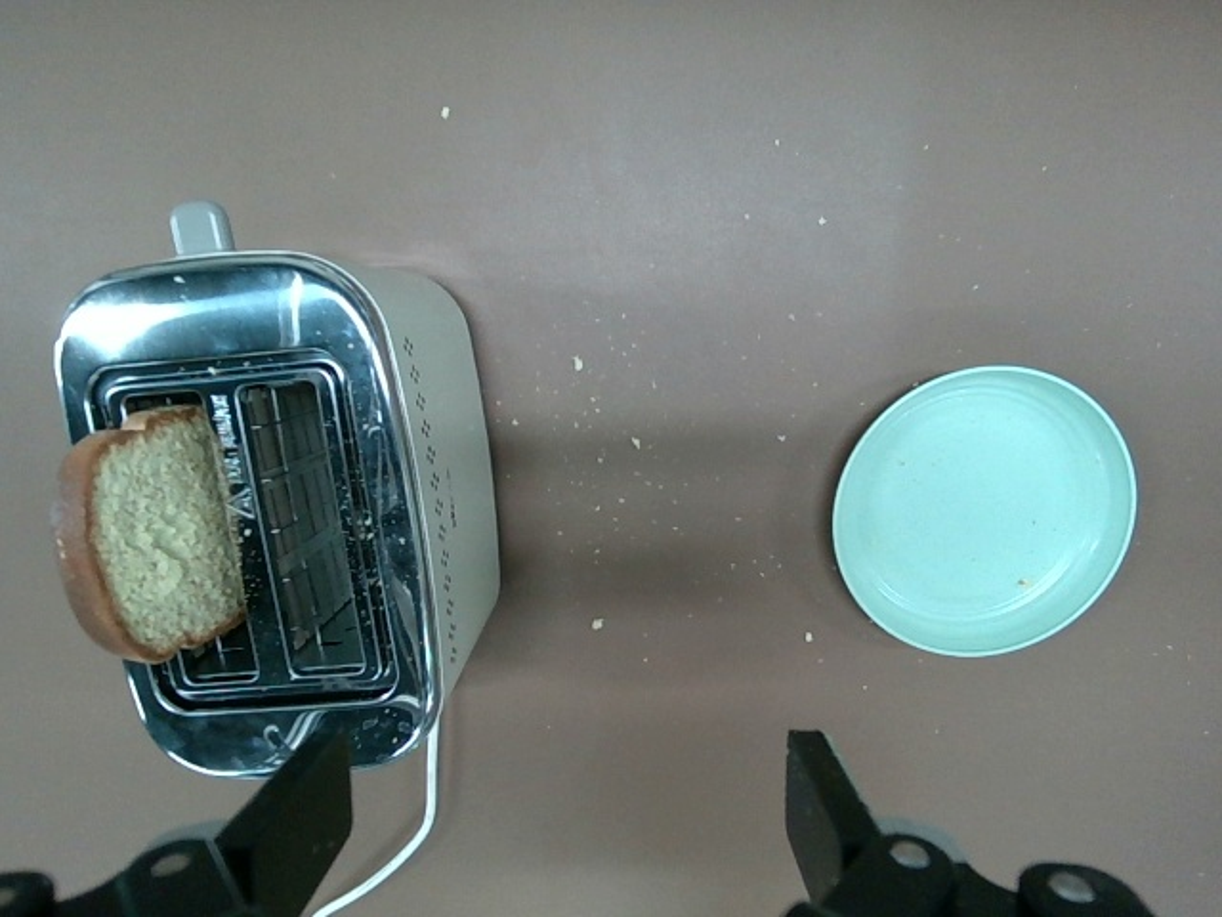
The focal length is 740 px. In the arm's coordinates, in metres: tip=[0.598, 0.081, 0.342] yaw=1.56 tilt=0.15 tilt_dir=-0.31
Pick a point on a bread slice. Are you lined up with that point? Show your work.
Bread slice: pixel (149, 568)
Where the gripper would land: (624, 440)
Gap right in the picture ≈ -0.192 m
Gap up in the picture ≈ -0.011 m
Picture right, in the arm's axes = (cos(yaw), sin(yaw)) = (cos(1.56), sin(1.56)) = (0.011, 1.000)
Picture up, in the arm's axes = (-sin(yaw), cos(yaw)) = (-1.000, 0.011)
Move = gap right · picture right + gap up · picture up = -0.192 · (0.011, 1.000) + (-0.011) · (-1.000, 0.011) = (0.009, -0.192) m
Goal = tip + move = (0.598, 0.081) + (0.009, -0.192) = (0.607, -0.111) m
Length of the move = √(0.009² + (-0.192)²) = 0.192 m
Lined up (within 0.02 m)? 0.192 ≥ 0.02, so no
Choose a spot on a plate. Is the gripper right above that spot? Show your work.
Plate: pixel (986, 511)
Where the gripper would land: (624, 440)
Gap right in the picture ≈ 0.247 m
Gap up in the picture ≈ -0.050 m
Picture right, in the arm's axes = (cos(yaw), sin(yaw)) = (cos(1.56), sin(1.56)) = (0.011, 1.000)
Picture up, in the arm's axes = (-sin(yaw), cos(yaw)) = (-1.000, 0.011)
Move = gap right · picture right + gap up · picture up = 0.247 · (0.011, 1.000) + (-0.050) · (-1.000, 0.011) = (0.053, 0.246) m
Goal = tip + move = (0.598, 0.081) + (0.053, 0.246) = (0.651, 0.327) m
Length of the move = √(0.053² + 0.246²) = 0.252 m
Lined up (within 0.02 m)? 0.252 ≥ 0.02, so no
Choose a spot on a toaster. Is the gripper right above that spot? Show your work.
Toaster: pixel (329, 371)
Where the gripper would land: (624, 440)
Gap right in the picture ≈ -0.120 m
Gap up in the picture ≈ 0.067 m
Picture right, in the arm's axes = (cos(yaw), sin(yaw)) = (cos(1.56), sin(1.56)) = (0.011, 1.000)
Picture up, in the arm's axes = (-sin(yaw), cos(yaw)) = (-1.000, 0.011)
Move = gap right · picture right + gap up · picture up = -0.120 · (0.011, 1.000) + 0.067 · (-1.000, 0.011) = (-0.068, -0.119) m
Goal = tip + move = (0.598, 0.081) + (-0.068, -0.119) = (0.530, -0.038) m
Length of the move = √((-0.068)² + (-0.119)²) = 0.137 m
Lined up (within 0.02 m)? 0.137 ≥ 0.02, so no
